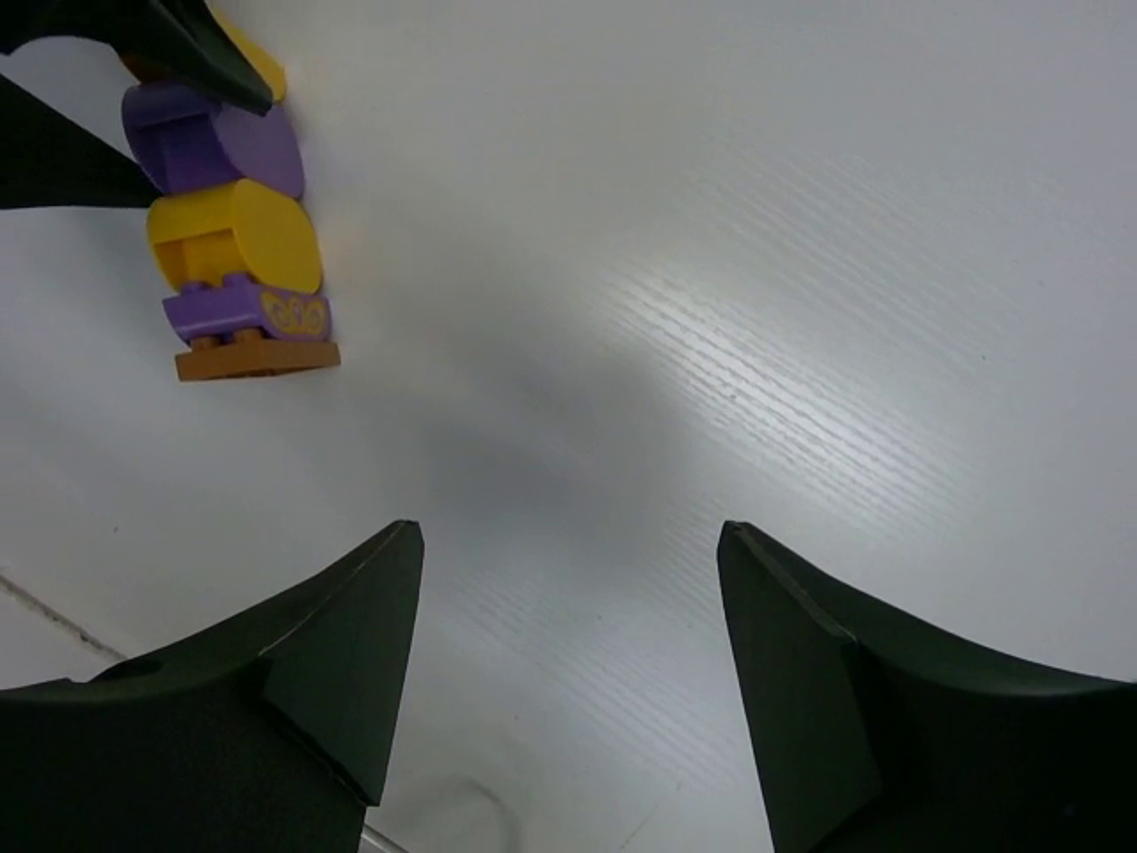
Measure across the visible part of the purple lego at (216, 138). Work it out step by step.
True size ≈ 6.0 cm
Endpoints: (127, 136), (296, 141)
Size in the image = √((296 − 127)² + (141 − 136)²) = 169 px
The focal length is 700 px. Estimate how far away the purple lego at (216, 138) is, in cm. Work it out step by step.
Depth = focal length × true size / size in the image = 700 × 6.0 / 169 = 24.9 cm
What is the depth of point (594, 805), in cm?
30.4
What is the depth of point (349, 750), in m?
0.100
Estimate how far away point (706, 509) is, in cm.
28.7
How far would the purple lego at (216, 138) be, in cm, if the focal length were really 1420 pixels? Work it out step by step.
Depth = focal length × true size / size in the image = 1420 × 6.0 / 169 = 50.4 cm
